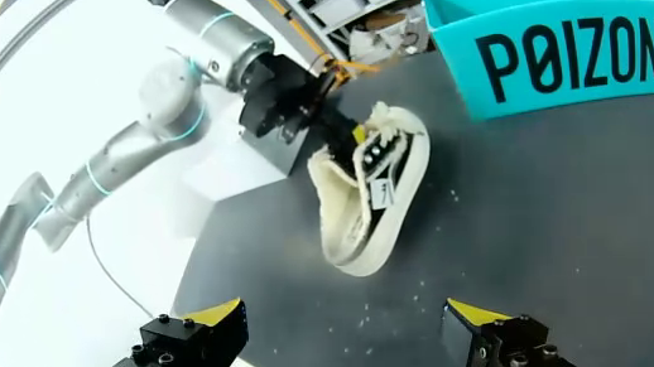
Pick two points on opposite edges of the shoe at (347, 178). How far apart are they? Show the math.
Physical size ≈ 14.2 cm
Edge pixels: (307, 161), (410, 205)
Size in pixels = √((410 - 307)² + (205 - 161)²) = 112 px
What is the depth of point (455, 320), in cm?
9.9
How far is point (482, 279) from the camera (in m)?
0.237
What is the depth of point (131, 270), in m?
1.134
